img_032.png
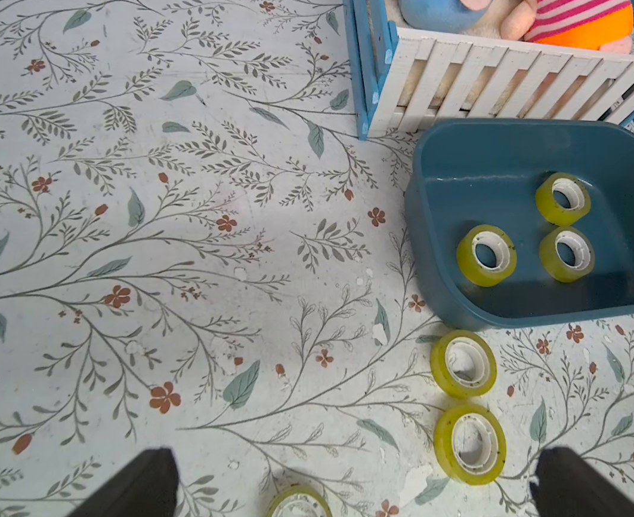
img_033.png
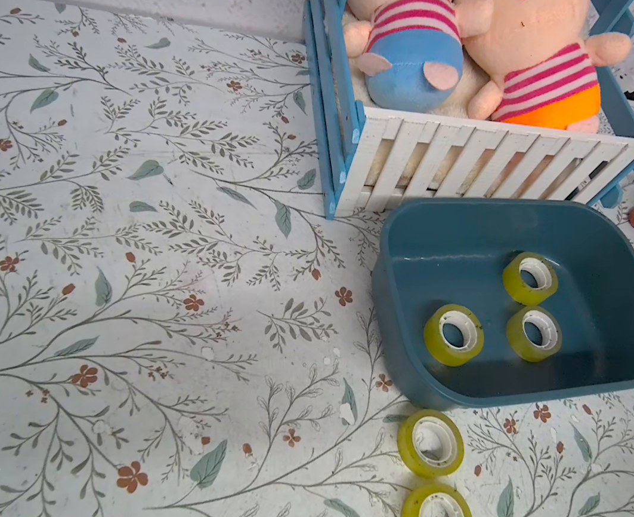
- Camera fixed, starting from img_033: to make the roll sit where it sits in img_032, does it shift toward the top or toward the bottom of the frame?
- Toward the top
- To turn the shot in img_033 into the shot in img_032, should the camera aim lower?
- Yes
